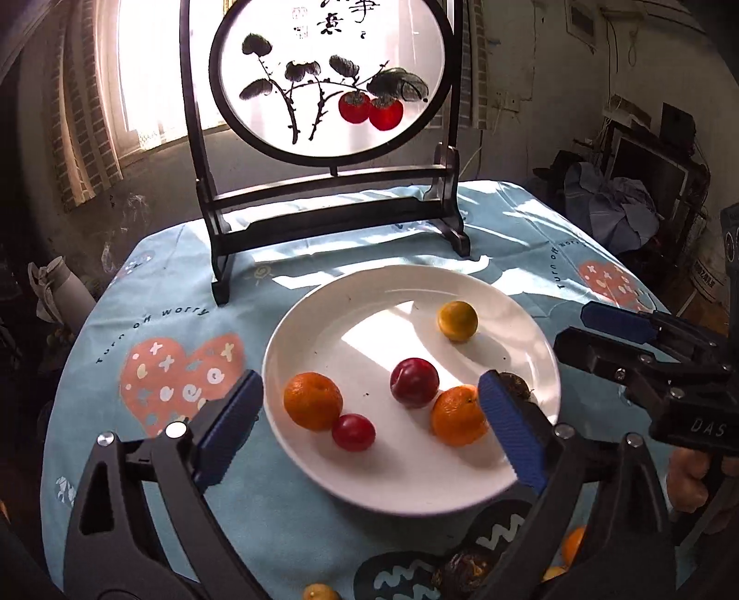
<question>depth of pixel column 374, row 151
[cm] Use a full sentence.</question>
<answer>The camera sees pixel column 374, row 151 at a depth of 33.0 centimeters.</answer>
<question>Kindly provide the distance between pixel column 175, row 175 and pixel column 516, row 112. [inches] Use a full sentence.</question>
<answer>The direct distance between pixel column 175, row 175 and pixel column 516, row 112 works out to 53.5 inches.</answer>
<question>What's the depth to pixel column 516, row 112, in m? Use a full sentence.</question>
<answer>The distance from the camera to pixel column 516, row 112 is 0.916 meters.</answer>
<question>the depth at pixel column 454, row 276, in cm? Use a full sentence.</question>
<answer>Pixel column 454, row 276 sits 31.1 centimeters from the camera.</answer>
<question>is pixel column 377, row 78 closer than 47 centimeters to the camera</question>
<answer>Yes</answer>
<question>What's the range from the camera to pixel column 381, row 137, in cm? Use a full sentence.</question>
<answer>The depth of pixel column 381, row 137 is 32.0 centimeters.</answer>
